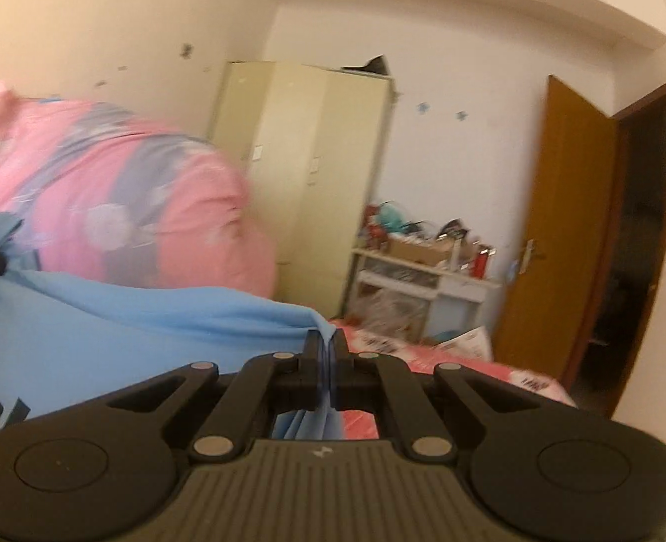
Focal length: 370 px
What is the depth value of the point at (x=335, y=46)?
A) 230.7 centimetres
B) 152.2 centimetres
A
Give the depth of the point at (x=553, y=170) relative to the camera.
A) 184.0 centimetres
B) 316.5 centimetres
A
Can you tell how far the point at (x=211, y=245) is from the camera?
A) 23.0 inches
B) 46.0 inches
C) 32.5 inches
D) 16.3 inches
C
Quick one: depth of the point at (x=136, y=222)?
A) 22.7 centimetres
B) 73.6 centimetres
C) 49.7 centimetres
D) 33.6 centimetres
B
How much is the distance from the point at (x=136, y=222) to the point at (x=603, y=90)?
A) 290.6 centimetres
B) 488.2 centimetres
A
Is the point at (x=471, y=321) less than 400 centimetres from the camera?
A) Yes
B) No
A
